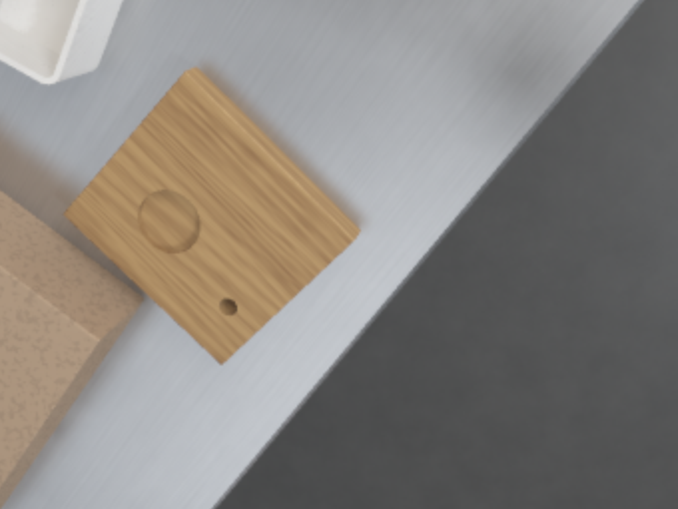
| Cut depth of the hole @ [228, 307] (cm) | 1.0 centimeters |
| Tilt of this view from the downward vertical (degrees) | 24 degrees |
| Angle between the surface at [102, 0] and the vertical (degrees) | 0 degrees |
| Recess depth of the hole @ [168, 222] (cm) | 0.4 centimeters |
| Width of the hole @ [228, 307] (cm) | 0.9 centimeters |
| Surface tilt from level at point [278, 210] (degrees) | 0 degrees |
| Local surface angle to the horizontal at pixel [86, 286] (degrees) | 90 degrees |
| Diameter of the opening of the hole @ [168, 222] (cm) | 2.9 centimeters |
